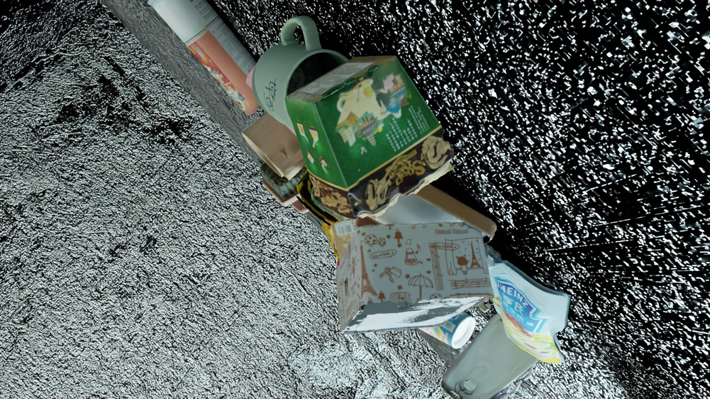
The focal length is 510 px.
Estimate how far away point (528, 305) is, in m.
0.559
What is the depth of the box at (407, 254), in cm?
56.0
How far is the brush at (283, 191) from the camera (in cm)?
85.3
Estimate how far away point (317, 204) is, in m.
0.612
